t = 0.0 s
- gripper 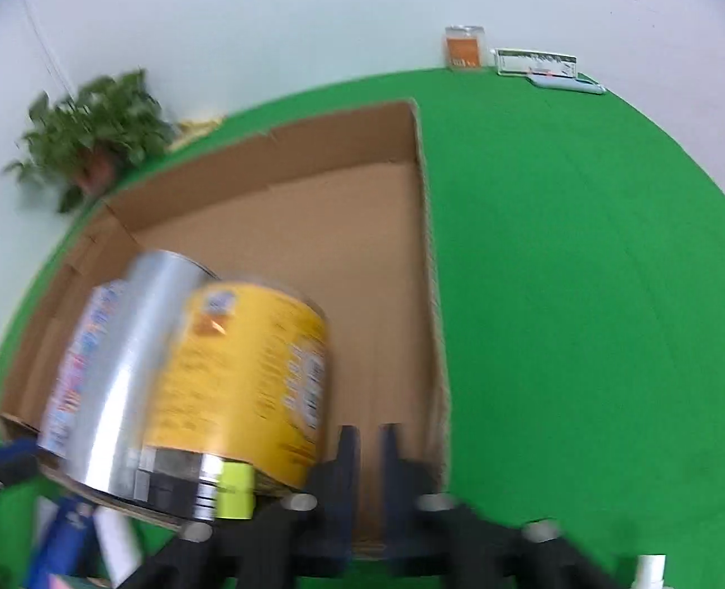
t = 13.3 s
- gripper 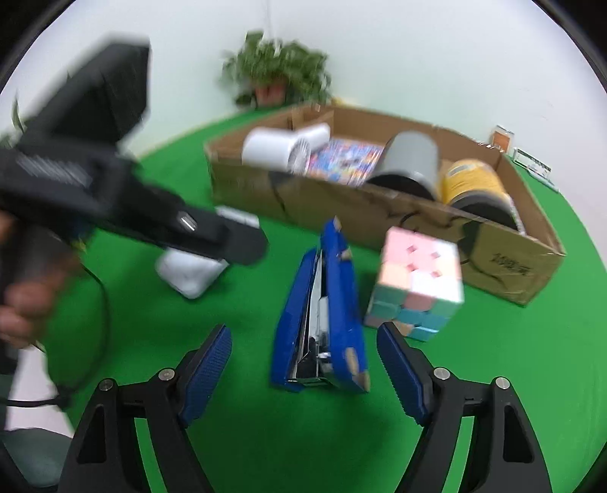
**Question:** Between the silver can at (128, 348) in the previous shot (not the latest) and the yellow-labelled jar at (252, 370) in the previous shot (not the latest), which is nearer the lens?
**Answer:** The yellow-labelled jar.

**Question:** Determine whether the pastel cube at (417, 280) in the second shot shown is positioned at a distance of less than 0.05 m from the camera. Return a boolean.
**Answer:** False

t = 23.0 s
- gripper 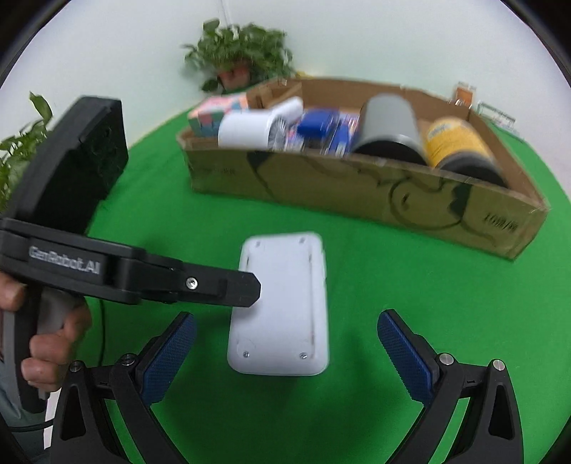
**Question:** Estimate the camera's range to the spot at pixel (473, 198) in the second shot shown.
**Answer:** 0.155 m.

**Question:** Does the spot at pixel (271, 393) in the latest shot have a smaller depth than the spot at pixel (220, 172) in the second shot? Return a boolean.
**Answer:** True

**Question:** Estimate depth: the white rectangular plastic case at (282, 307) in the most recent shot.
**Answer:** 0.140 m.

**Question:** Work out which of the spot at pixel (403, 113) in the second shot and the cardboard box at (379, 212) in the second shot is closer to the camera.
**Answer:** The cardboard box at (379, 212) in the second shot.

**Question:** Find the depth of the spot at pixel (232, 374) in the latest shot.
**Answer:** 0.133 m.

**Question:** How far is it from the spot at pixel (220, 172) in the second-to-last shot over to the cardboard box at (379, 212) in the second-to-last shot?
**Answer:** 0.190 m.

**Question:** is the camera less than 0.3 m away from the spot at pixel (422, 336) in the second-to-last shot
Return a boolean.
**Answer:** True

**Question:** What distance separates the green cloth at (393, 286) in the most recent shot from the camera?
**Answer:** 0.156 m.

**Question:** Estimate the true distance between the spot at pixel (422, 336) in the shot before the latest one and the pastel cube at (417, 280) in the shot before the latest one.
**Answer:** 0.057 m.

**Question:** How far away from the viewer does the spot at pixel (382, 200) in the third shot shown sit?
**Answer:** 0.170 m.

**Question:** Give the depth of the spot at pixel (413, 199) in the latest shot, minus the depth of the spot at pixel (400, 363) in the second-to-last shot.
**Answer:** 0.072 m.

